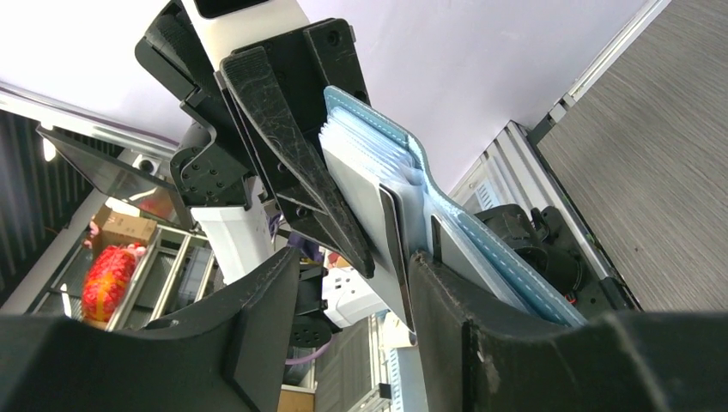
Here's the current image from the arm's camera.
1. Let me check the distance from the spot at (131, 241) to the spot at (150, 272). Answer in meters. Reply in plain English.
Straight-line distance, the spot at (131, 241) to the spot at (150, 272): 0.37 meters.
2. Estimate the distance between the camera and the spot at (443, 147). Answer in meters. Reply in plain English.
The spot at (443, 147) sits 0.70 meters from the camera.
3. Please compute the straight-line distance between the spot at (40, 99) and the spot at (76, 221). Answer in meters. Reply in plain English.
The real-world distance between the spot at (40, 99) and the spot at (76, 221) is approximately 4.05 meters.
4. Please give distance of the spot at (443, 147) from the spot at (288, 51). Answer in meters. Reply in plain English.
Between the spot at (443, 147) and the spot at (288, 51), the distance is 0.56 meters.
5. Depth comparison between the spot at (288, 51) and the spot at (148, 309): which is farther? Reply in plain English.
Of the spot at (288, 51) and the spot at (148, 309), the one with the larger depth is the spot at (148, 309).
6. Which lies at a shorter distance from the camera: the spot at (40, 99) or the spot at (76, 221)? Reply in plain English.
In the depth comparison of the spot at (40, 99) and the spot at (76, 221), the closer one is the spot at (40, 99).
